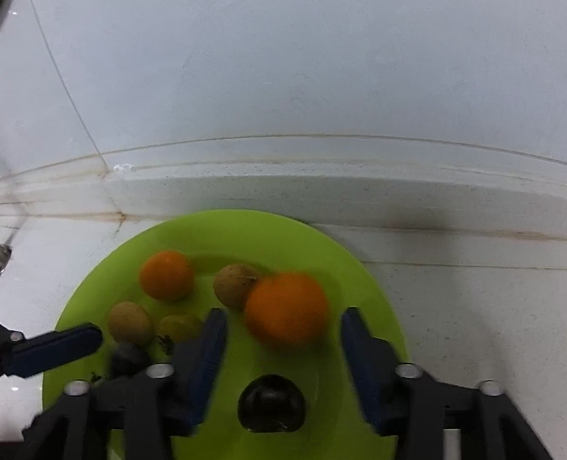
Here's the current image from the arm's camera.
The extra depth of point x=405, y=182 over point x=189, y=336 is 3.3 cm.
The 3D distance between point x=189, y=336 and point x=494, y=30 comes to 21.8 cm.
From the camera, point x=521, y=254 is more distant than point x=494, y=30 by 6.9 cm.
The z-distance from the camera to point x=312, y=421 is 11.7 cm.
Measured from the camera, point x=57, y=238 is 24.8 cm away.
From the lens, point x=402, y=146 is about 16.1 cm away.
Measured point to point, point x=405, y=182 and point x=57, y=238 are 32.9 cm apart.
